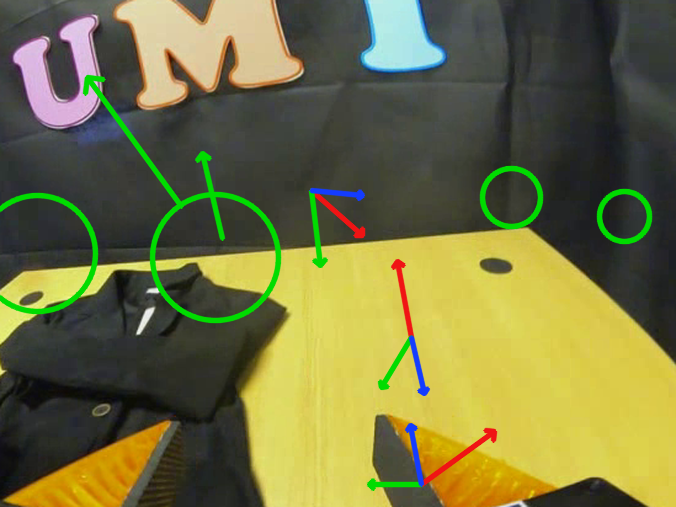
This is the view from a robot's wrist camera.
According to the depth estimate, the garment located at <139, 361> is 0.36 metres from the camera.
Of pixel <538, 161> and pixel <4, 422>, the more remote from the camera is pixel <538, 161>.
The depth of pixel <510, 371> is 0.36 metres.
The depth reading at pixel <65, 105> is 0.75 metres.
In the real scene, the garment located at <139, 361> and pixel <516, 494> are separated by 0.38 metres, point to point.
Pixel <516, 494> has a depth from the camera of 0.08 metres.
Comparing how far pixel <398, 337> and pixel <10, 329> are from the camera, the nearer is pixel <398, 337>.
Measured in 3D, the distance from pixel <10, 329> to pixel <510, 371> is 0.72 metres.
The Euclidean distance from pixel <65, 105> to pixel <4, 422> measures 0.83 metres.
